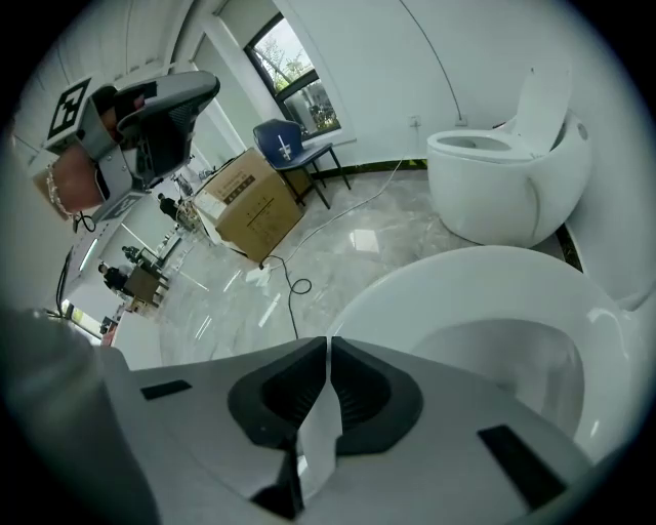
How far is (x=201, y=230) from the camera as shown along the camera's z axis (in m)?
2.620

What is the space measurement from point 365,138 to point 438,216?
36.82 inches

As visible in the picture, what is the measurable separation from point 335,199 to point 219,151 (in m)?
2.652

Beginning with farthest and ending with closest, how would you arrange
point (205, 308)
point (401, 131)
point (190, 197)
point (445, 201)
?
point (205, 308), point (401, 131), point (190, 197), point (445, 201)

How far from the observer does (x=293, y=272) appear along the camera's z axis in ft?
3.100

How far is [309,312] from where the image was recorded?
0.736 meters

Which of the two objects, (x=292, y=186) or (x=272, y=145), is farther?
(x=292, y=186)

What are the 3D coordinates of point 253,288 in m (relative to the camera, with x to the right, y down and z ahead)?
(-0.525, 0.184, 1.007)

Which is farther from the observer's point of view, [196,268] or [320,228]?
[196,268]

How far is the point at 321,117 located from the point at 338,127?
0.846ft

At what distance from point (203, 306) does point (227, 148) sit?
8.306 ft

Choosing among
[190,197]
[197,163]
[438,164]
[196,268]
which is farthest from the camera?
[197,163]

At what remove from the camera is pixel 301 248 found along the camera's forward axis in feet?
3.437

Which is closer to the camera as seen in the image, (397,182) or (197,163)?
(397,182)

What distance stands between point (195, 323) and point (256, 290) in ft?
2.566

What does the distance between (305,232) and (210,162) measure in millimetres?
3373

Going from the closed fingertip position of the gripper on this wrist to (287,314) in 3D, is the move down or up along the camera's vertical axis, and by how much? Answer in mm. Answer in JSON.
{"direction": "down", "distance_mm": 221}

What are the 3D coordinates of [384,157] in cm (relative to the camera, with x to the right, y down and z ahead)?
(48.5, -91.8, 116.7)

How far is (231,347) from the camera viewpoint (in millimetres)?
780

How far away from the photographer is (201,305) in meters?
1.182

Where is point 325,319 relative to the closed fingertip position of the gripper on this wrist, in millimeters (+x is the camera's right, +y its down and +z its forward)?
(-11, 208, 575)

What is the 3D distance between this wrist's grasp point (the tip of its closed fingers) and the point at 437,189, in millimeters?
721

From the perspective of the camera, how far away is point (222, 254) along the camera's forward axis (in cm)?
157.9

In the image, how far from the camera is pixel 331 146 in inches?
40.83

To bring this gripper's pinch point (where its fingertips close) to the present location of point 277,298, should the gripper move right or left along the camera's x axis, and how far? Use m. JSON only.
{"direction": "left", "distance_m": 0.297}

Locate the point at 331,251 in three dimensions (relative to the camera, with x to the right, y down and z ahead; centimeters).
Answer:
(1.3, -6.2, 91.6)

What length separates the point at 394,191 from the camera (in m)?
1.036
